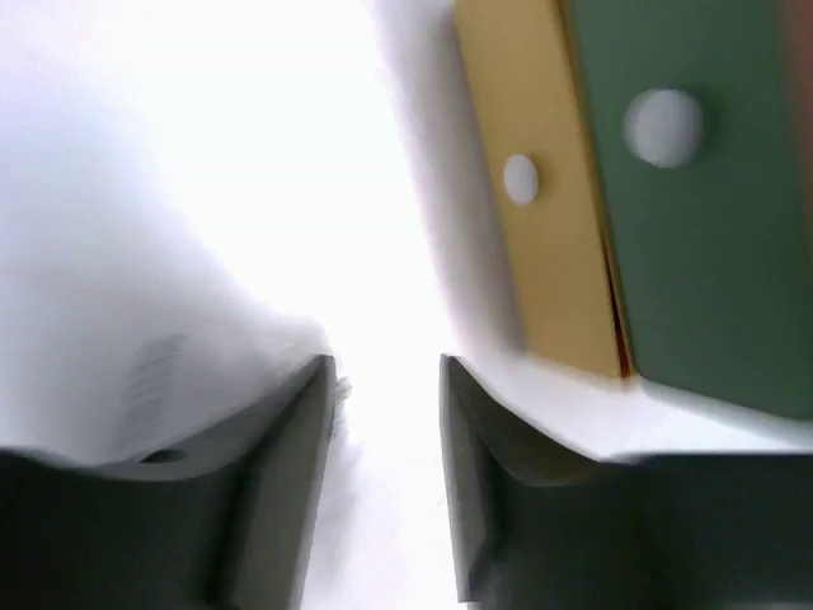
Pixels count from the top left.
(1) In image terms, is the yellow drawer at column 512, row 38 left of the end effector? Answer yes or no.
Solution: No.
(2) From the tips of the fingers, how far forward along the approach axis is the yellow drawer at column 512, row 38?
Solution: 142 millimeters.
